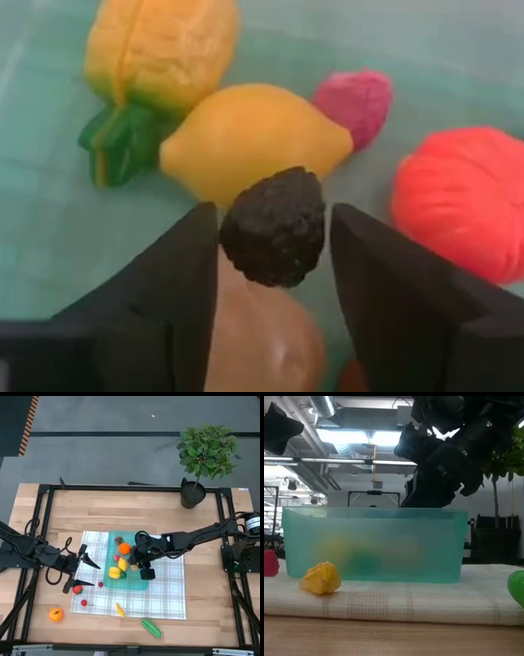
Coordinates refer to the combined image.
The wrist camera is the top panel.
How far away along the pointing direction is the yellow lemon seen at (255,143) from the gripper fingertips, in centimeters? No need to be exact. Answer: I'd say 4 centimeters.
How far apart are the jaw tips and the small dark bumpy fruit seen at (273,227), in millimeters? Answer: I estimate 7 millimeters.
